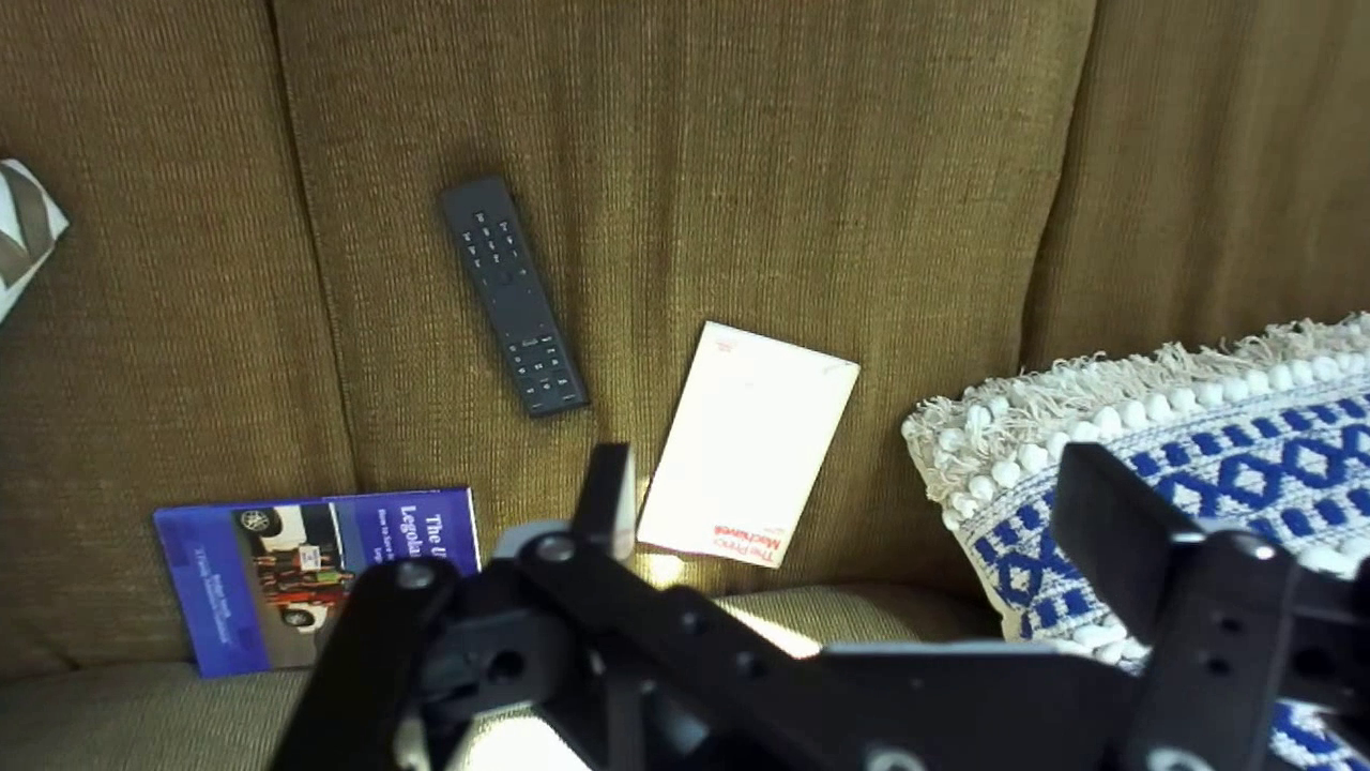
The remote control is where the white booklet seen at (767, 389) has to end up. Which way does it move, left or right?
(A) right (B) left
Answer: B
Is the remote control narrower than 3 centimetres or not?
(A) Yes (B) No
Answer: B
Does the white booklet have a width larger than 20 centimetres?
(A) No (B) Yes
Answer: A
